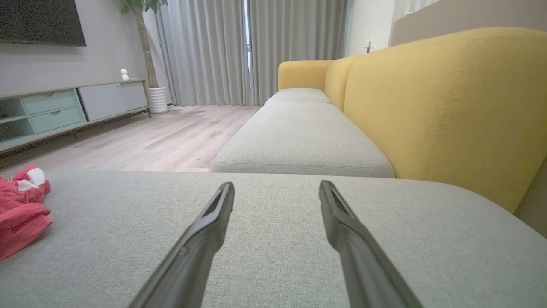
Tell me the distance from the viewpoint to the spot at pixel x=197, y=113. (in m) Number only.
3.046
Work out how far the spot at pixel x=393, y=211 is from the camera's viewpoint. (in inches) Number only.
12.7
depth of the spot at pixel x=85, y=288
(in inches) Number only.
8.2
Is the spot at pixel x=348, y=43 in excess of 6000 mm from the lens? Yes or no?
No
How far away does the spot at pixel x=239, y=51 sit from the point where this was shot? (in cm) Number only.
332.1
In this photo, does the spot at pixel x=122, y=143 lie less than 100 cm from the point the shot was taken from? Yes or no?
No
